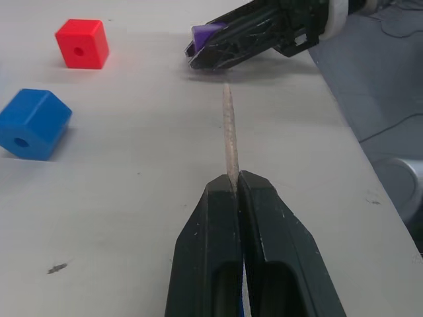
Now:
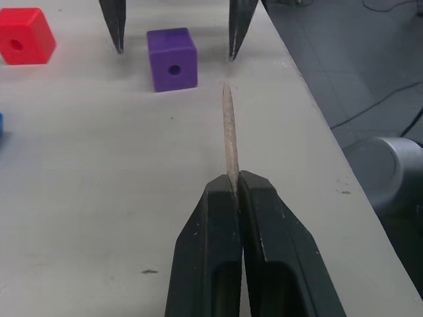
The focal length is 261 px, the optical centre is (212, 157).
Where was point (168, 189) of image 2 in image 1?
hidden
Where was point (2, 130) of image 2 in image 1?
[67, 126]
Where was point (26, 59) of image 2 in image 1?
[84, 64]
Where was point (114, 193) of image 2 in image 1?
[168, 187]
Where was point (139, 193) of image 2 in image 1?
[191, 189]
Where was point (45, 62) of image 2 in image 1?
[100, 67]
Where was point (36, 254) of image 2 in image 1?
[103, 234]
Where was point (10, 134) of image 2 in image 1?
[74, 129]
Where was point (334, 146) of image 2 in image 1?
[364, 161]
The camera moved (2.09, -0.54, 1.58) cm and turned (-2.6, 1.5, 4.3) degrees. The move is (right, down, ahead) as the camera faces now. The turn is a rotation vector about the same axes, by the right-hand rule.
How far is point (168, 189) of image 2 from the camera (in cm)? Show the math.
Match in image 1: hidden, so can't triangulate
Estimated depth: about 12.5 cm
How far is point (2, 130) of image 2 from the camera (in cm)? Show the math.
Match in image 1: (67, 126)
Lens distortion: small
With the camera's turn undone = (67, 126) rotated by (2.6, -1.5, -4.3) degrees = (55, 125)
Parallax in x = 55 - 2 = 53 px
Pixels from centre = 55 - 212 = -157 px
Depth = (focal length * move right - pixels from centre * move ahead) / parallax = (261 * 2.09 - (-157) * 1.58) / 53 = (545.49 - (-248.06)) / 53 = 793.55 / 53 = 15.0 cm
